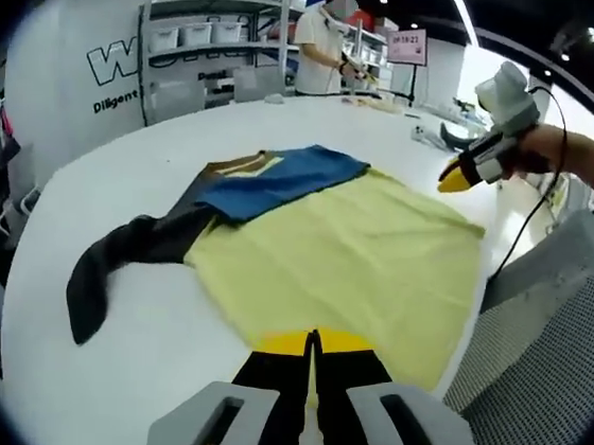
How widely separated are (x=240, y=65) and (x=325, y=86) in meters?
1.802

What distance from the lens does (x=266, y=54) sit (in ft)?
7.987

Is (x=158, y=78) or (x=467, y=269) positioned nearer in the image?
(x=467, y=269)

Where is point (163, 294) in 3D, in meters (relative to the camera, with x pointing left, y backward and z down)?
(0.130, -0.183, 0.068)

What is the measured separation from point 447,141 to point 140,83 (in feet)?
8.858

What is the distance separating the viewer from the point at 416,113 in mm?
1222

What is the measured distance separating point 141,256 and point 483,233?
0.481 metres

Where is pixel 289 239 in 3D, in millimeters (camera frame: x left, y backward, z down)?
(9, -248, 19)

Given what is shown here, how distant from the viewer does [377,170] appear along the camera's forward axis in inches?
15.39

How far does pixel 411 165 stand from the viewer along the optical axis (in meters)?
0.455

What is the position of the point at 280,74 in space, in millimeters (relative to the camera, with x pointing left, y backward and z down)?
(199, -2153, -1676)

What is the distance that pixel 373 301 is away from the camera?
187 millimetres

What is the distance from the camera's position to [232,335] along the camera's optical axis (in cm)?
15.9

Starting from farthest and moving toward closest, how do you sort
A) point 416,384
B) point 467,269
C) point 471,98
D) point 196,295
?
point 471,98
point 467,269
point 196,295
point 416,384

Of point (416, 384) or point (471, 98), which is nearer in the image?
point (416, 384)

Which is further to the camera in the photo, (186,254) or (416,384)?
(186,254)

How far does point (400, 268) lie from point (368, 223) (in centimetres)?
7.8

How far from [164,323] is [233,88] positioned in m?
2.407

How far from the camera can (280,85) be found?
221.7 centimetres

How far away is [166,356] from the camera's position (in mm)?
136

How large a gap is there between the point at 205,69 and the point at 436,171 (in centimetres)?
276.4

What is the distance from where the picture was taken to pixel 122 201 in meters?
0.308

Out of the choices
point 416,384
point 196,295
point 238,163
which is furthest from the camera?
point 238,163
